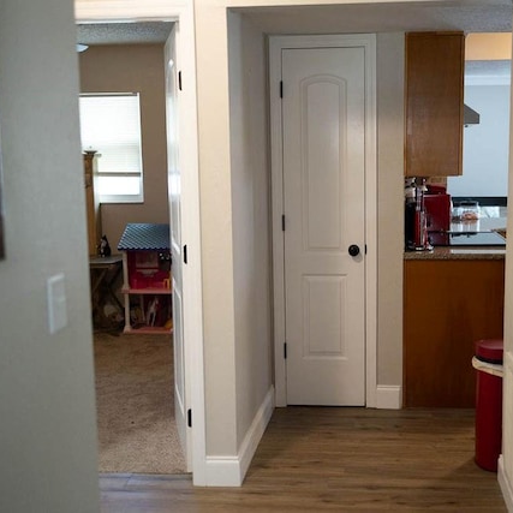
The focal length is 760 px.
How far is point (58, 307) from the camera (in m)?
1.559
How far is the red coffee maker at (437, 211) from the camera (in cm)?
486.7
